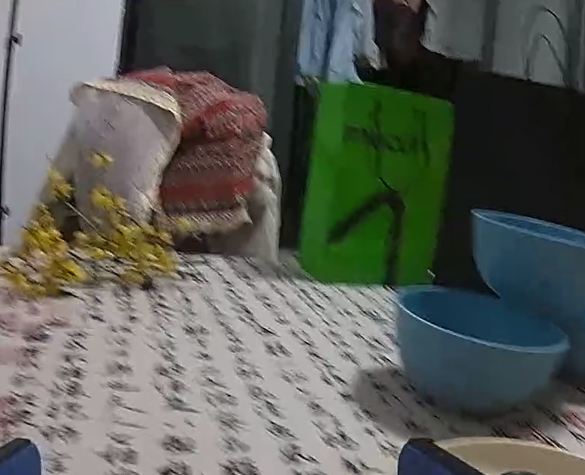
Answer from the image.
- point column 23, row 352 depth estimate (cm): 41
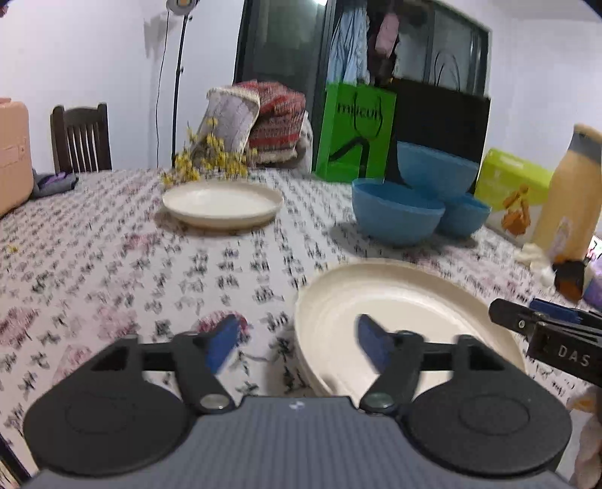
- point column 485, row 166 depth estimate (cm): 60
